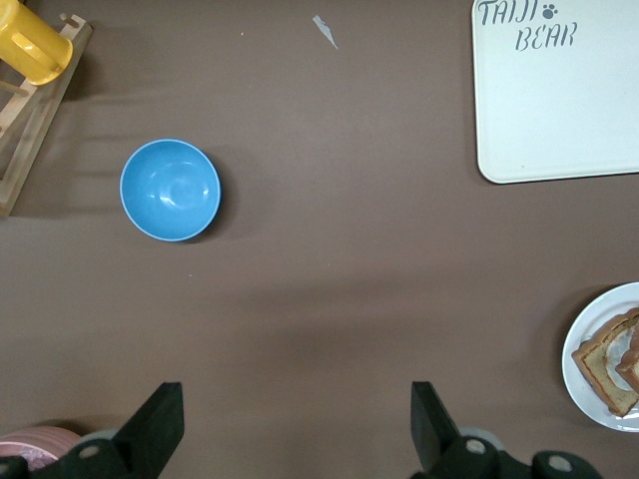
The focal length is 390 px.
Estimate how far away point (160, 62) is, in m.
0.537
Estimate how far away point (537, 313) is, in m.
0.567
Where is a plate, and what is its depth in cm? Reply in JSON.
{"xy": [615, 301], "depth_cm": 54.8}
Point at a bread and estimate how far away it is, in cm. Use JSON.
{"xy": [591, 358], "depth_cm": 53.6}
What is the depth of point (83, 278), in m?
0.576
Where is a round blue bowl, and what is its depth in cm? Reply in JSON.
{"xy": [170, 182], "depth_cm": 54.4}
